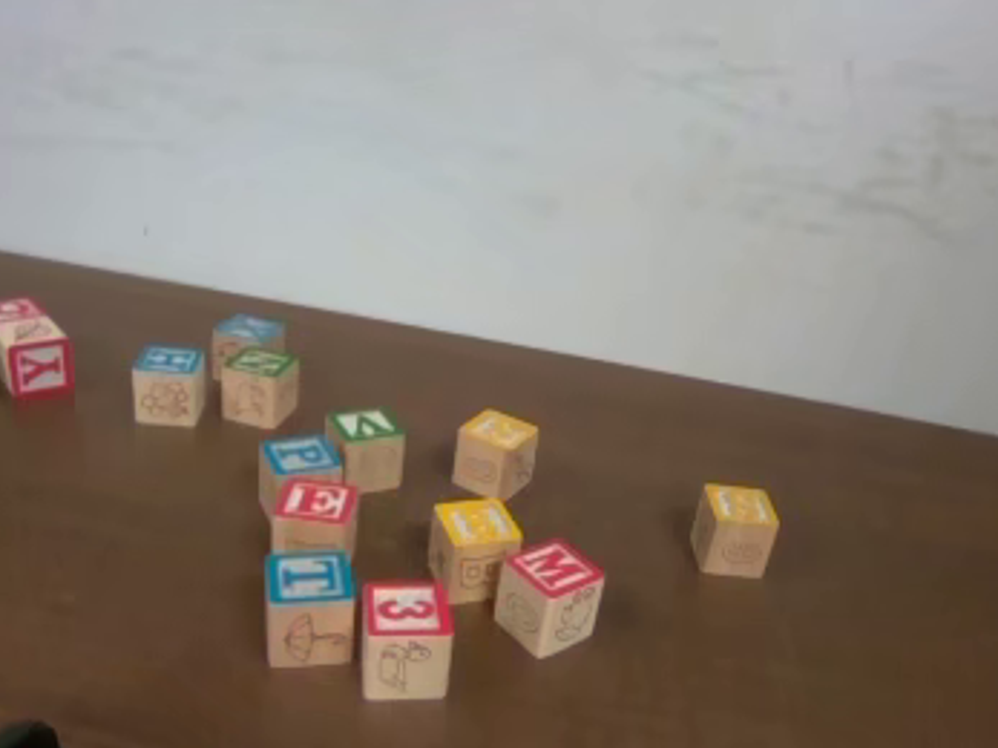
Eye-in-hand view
If this photo is mirrored horizontally, which side of the wooden cube at <737, 516> will the block at <404, 602> be on, right or left?
Right.
To shrink the gap between the block at <404, 602> and the wooden cube at <737, 516>, which way in the picture should the block at <404, 602> be slid, left or right?
Right.
